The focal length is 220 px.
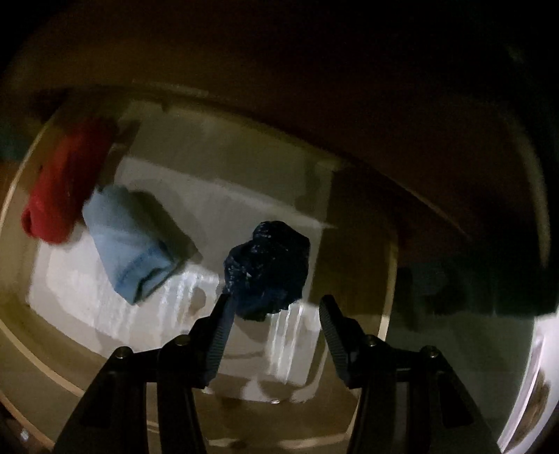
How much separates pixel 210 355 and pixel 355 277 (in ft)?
0.58

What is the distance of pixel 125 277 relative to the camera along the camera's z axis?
0.13 meters

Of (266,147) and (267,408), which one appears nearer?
(267,408)

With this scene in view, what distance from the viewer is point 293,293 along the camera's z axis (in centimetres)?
14.7

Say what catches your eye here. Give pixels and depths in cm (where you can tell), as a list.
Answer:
- red roll (63, 182)
- open drawer (356, 279): 21.3 cm

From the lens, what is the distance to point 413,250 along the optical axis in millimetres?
185

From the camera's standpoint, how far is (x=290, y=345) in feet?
0.62

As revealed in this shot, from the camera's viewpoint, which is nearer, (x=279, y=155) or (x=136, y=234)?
(x=136, y=234)

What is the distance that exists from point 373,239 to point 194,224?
0.589 ft

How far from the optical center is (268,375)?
17.6 cm

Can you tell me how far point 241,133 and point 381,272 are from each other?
0.683ft

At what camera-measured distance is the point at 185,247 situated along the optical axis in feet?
0.59

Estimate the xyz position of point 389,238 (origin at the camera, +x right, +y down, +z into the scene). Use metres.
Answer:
(0.108, -0.003, 0.185)

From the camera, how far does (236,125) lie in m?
0.22

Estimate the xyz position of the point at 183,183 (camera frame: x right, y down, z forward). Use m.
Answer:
(-0.091, -0.057, 0.190)

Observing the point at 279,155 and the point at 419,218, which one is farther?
the point at 279,155

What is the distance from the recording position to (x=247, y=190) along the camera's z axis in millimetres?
209

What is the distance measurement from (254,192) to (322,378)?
20.7cm
